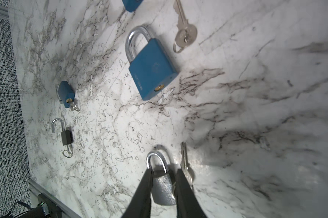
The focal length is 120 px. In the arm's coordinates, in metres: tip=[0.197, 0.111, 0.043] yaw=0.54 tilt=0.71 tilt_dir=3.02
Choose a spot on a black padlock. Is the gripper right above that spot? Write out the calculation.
Black padlock: at (66, 136)
Spot straight below the gripper: (182, 158)
Error right in the picture: about -0.255 m
Error up in the picture: about -0.017 m, ignoring height (the point only appears above the landing spot because of the viewpoint)
Picture right, in the arm's axes = (cos(yaw), sin(yaw)) = (cos(0.54), sin(0.54)) = (0.858, 0.514)
Picture up, in the arm's axes = (-sin(yaw), cos(yaw)) = (-0.514, 0.858)
Move = error right * picture right + error up * picture up = -0.255 * (0.858, 0.514) + (-0.017) * (-0.514, 0.858) = (-0.210, -0.146) m
Target = tip + move = (0.197, 0.111) + (-0.210, -0.146) = (-0.013, -0.035) m
Distance to move = sqrt((-0.210)^2 + (-0.146)^2) = 0.256 m
Lined up (within 0.02 m)? 0.256 >= 0.02, so no
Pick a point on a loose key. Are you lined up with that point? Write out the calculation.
Loose key: at (185, 34)
Spot straight below the gripper: (182, 158)
Error right in the picture: about 0.004 m
Error up in the picture: about 0.110 m
Picture right, in the arm's axes = (cos(yaw), sin(yaw)) = (cos(0.54), sin(0.54)) = (0.858, 0.514)
Picture up, in the arm's axes = (-sin(yaw), cos(yaw)) = (-0.514, 0.858)
Move = error right * picture right + error up * picture up = 0.004 * (0.858, 0.514) + 0.110 * (-0.514, 0.858) = (-0.053, 0.096) m
Target = tip + move = (0.197, 0.111) + (-0.053, 0.096) = (0.144, 0.207) m
Distance to move = sqrt((-0.053)^2 + 0.096^2) = 0.110 m
Lined up (within 0.02 m)? 0.110 >= 0.02, so no
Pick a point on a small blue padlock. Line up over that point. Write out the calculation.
Small blue padlock: at (67, 94)
Spot straight below the gripper: (182, 158)
Error right in the picture: about -0.229 m
Error up in the picture: about 0.064 m
Picture right, in the arm's axes = (cos(yaw), sin(yaw)) = (cos(0.54), sin(0.54)) = (0.858, 0.514)
Picture up, in the arm's axes = (-sin(yaw), cos(yaw)) = (-0.514, 0.858)
Move = error right * picture right + error up * picture up = -0.229 * (0.858, 0.514) + 0.064 * (-0.514, 0.858) = (-0.229, -0.063) m
Target = tip + move = (0.197, 0.111) + (-0.229, -0.063) = (-0.032, 0.048) m
Distance to move = sqrt((-0.229)^2 + (-0.063)^2) = 0.238 m
Lined up before the move (within 0.02 m)? 0.238 >= 0.02, so no
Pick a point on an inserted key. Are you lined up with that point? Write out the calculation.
Inserted key: at (68, 152)
Spot straight below the gripper: (182, 158)
Error right in the picture: about -0.285 m
Error up in the picture: about -0.058 m, ignoring height (the point only appears above the landing spot because of the viewpoint)
Picture right, in the arm's axes = (cos(yaw), sin(yaw)) = (cos(0.54), sin(0.54)) = (0.858, 0.514)
Picture up, in the arm's axes = (-sin(yaw), cos(yaw)) = (-0.514, 0.858)
Move = error right * picture right + error up * picture up = -0.285 * (0.858, 0.514) + (-0.058) * (-0.514, 0.858) = (-0.215, -0.196) m
Target = tip + move = (0.197, 0.111) + (-0.215, -0.196) = (-0.018, -0.085) m
Distance to move = sqrt((-0.215)^2 + (-0.196)^2) = 0.291 m
Lined up (within 0.02 m)? 0.291 >= 0.02, so no
